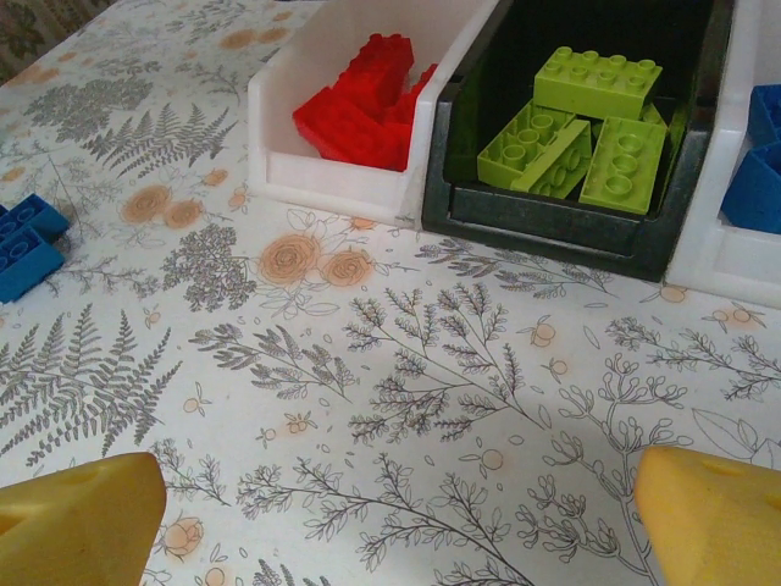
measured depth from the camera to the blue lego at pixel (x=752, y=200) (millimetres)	226
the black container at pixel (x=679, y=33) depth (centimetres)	27.3
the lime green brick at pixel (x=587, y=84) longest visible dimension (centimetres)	6.4
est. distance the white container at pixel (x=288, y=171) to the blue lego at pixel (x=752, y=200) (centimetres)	24.7
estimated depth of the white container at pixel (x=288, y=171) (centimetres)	29.0
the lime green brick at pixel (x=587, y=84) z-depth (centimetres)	26.9
